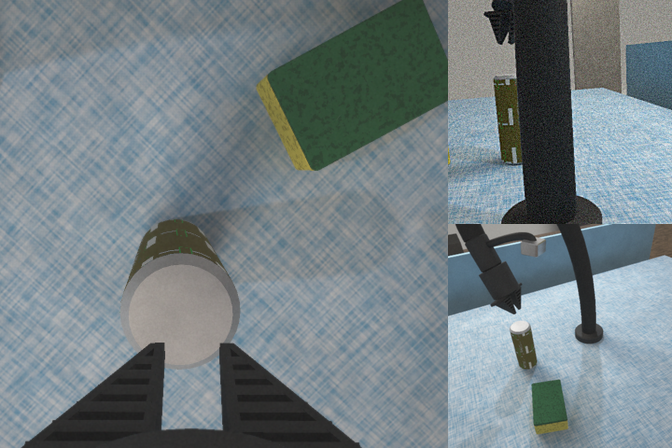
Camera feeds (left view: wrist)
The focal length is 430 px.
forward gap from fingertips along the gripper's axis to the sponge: 0.177 m
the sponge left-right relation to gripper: right
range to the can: 0.184 m
